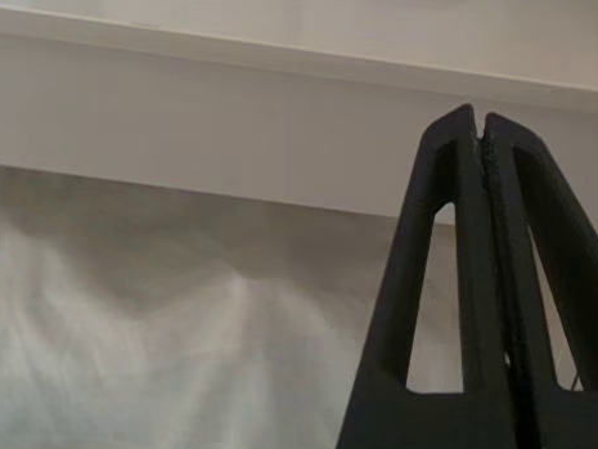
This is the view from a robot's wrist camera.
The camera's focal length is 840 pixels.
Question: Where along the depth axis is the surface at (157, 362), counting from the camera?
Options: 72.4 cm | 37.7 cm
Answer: 72.4 cm

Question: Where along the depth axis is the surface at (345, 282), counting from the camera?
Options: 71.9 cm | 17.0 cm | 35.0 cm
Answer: 71.9 cm

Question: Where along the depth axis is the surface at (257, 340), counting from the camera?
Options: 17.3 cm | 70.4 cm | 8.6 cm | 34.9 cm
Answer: 70.4 cm

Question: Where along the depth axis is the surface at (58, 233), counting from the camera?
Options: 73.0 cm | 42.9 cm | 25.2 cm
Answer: 73.0 cm

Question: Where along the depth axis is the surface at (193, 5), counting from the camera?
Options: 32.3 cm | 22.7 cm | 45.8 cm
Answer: 45.8 cm

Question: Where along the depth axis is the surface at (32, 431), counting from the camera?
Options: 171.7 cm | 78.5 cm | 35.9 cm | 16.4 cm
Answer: 78.5 cm

